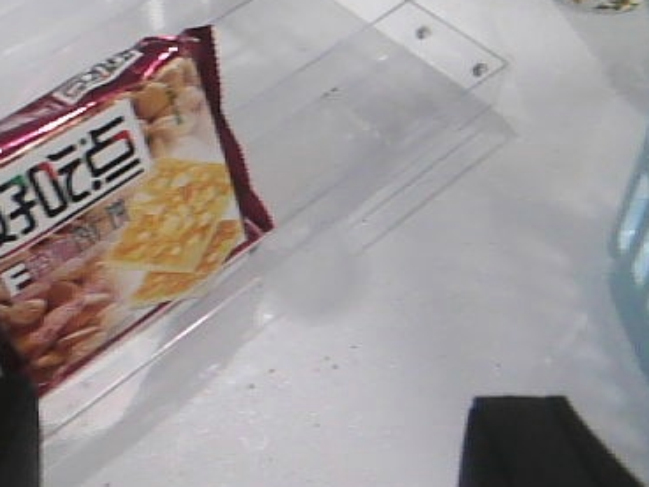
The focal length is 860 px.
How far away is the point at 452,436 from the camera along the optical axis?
0.396 metres

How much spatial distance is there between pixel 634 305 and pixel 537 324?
0.045m

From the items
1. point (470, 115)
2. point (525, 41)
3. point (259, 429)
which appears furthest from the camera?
point (525, 41)

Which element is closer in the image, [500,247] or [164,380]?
[164,380]

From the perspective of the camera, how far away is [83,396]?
39.6 cm

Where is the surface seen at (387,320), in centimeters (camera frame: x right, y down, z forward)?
(3.1, 3.8, 43.1)

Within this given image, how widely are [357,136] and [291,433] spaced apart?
190mm

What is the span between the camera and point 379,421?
39.9 cm

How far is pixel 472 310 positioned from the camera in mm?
437

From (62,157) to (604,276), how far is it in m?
0.277

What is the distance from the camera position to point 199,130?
37.4 cm

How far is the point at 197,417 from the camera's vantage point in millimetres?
395

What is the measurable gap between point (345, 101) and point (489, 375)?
0.194 meters

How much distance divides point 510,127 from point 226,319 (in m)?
0.207

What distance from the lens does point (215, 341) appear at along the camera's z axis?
1.375 ft

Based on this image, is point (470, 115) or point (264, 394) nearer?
point (264, 394)

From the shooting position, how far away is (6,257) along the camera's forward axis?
0.331 m

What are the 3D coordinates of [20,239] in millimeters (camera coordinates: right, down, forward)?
(-120, -1, 332)

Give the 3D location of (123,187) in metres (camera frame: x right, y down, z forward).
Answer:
(-0.084, -0.024, 0.356)

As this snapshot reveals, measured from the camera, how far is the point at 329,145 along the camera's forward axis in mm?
500

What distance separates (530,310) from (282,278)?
125 mm

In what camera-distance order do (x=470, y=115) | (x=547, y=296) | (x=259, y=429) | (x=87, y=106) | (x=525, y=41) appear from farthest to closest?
1. (x=525, y=41)
2. (x=470, y=115)
3. (x=547, y=296)
4. (x=259, y=429)
5. (x=87, y=106)

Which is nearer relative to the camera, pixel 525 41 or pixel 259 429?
pixel 259 429
